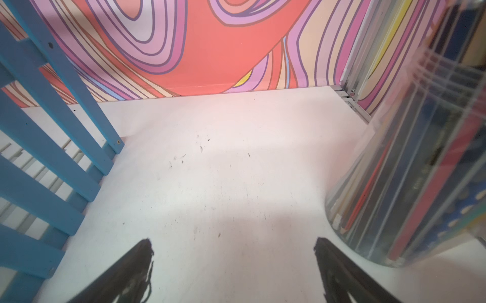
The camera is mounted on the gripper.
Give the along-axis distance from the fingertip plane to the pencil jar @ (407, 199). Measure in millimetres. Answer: 30
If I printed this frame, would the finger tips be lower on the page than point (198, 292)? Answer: no
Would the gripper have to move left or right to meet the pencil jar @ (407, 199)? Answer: right
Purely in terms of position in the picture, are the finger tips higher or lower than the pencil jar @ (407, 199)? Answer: lower
